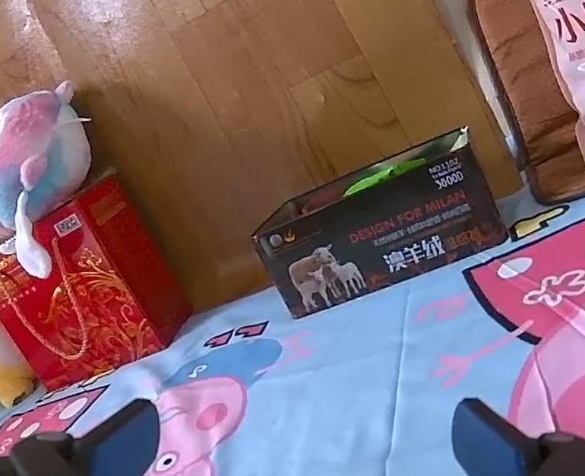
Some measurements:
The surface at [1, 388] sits 69 centimeters from the camera.
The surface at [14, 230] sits 61 centimeters from the camera.
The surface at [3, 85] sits 67 centimeters from the camera.
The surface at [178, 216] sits 68 centimeters from the camera.
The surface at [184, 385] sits 48 centimeters from the camera.
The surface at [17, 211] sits 56 centimeters from the camera.
